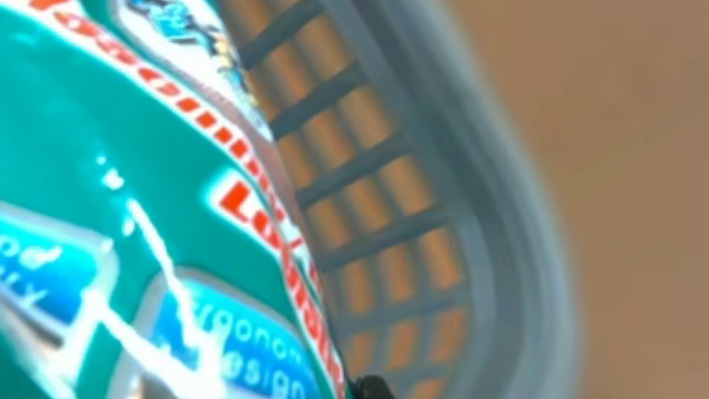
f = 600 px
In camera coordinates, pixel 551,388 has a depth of 19.9 cm.
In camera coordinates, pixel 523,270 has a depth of 24.0 cm.
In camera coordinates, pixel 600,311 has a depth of 67.9 cm.
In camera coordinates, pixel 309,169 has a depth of 28.8 cm.
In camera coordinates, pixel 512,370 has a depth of 20.6 cm.
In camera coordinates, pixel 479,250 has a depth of 25.3 cm.
